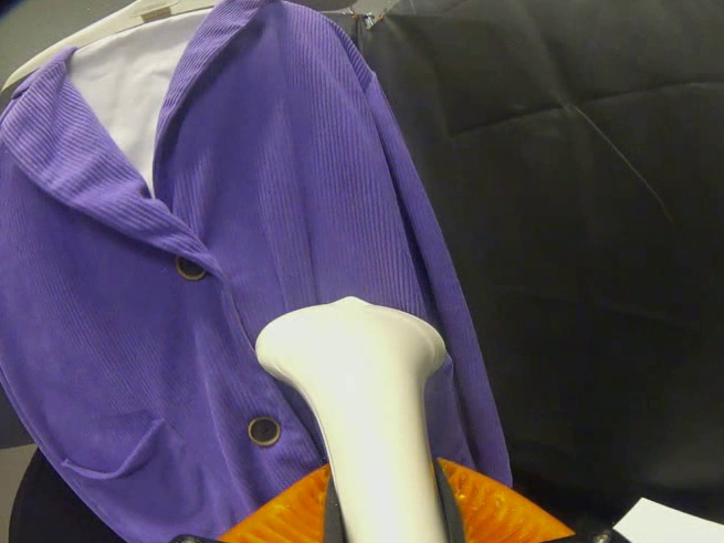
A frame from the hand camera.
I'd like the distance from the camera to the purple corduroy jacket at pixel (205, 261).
Depth: 17.5 centimeters.

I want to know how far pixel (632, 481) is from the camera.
Maybe 40.7 centimeters.

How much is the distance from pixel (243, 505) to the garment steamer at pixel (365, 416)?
~14.0 centimeters

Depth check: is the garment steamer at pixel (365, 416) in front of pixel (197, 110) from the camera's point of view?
yes

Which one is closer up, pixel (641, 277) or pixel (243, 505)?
pixel (243, 505)

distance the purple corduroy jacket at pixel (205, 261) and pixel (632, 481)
That's roughly 75.2 centimeters.

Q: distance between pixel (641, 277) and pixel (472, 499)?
Around 48.1 centimeters.

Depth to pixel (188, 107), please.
Roughly 18.5 centimeters from the viewpoint.

